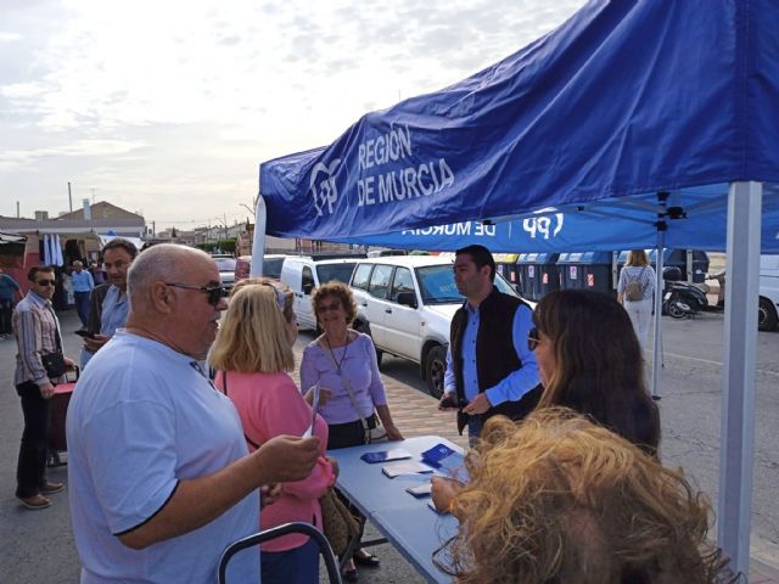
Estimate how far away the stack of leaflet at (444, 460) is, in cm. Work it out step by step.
Edge pixels: (421, 453), (467, 478)
Physical size ≈ 27.5 cm
Size in pixels = √((467 − 421)² + (478 − 453)²) = 52 px
Focal length ≈ 610 px
Distance from the camera = focal length × physical size / size in pixels = 610 × 27.5 / 52 = 322.6 cm
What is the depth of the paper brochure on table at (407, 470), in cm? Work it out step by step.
Edge pixels: (382, 472), (430, 467)
Physical size ≈ 23.7 cm
Size in pixels = √((430 − 382)² + (472 − 467)²) = 48 px
Distance from the camera = focal length × physical size / size in pixels = 610 × 23.7 / 48 = 301.2 cm
